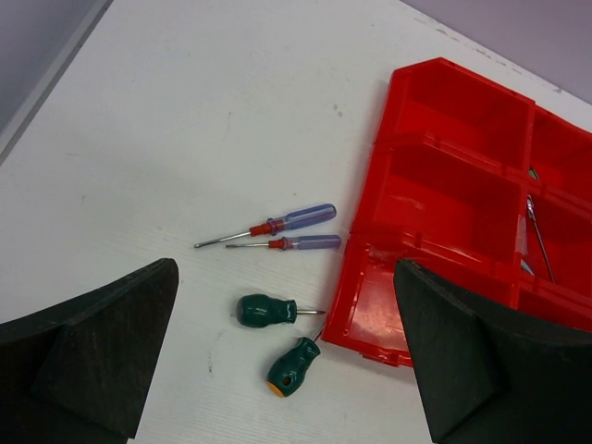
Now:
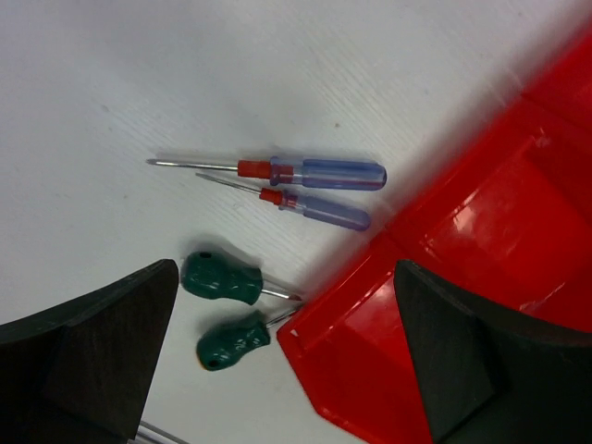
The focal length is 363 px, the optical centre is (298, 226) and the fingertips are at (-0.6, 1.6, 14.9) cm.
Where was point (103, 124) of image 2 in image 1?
[159, 237]
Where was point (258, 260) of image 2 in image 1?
[284, 295]
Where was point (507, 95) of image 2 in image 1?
[368, 152]
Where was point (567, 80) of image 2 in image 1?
[387, 129]
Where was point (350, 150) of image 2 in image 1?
[308, 204]
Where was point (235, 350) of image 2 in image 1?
[298, 364]
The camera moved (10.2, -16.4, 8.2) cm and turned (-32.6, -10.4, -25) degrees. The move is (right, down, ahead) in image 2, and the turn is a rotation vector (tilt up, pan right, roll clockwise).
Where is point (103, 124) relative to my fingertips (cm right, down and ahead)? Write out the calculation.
Match in image 1: (159, 237)
Lens distortion: small
Corrected for the turn = (159, 237) rotated by (32.6, 10.4, 25) degrees = (269, -38)
Disparity in x = 269 - 103 = 166 px
Pixels from centre = 269 - 298 = -29 px
Depth = (focal length * move right - pixels from centre * move ahead) / disparity = (363 * 10.2 - (-29) * 8.2) / 166 = (3702.6 - (-237.8)) / 166 = 3940.4 / 166 = 23.7 cm
Right of the camera: about -12.9 cm
Down from the camera: about -6.8 cm
Offset = (right, down, depth) - fingertips = (-12.9, -6.8, 23.7) - (-0.6, 1.6, 14.9) = (-12.3, -8.4, 8.8) cm
Between the fingers? no
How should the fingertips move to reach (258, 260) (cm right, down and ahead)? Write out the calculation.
Match in image 1: (284, 295)
Lens distortion: small
Corrected for the turn = (284, 295) rotated by (32.6, 10.4, 25) degrees = (369, 89)
Disparity in y = 89 - 260 = -171 px
Pixels from centre = 89 - 226 = -137 px
Depth = (focal length * move down - pixels from centre * move ahead) / disparity = (363 * (-16.4) - (-137) * 8.2) / (-171) = (-5953.2 - (-1123.4)) / (-171) = -4829.8 / (-171) = 28.2 cm
Right of the camera = (x - centre x) * depth / focal length = (258 - 298) * 28.2 / 363 = -3.1 cm
Down from the camera = (y - centre y) * depth / focal length = (260 - 226) * 28.2 / 363 = 2.6 cm
Offset = (right, down, depth) - fingertips = (-3.1, 2.6, 28.2) - (-0.6, 1.6, 14.9) = (-2.5, 1.0, 13.3) cm
Between the fingers? no
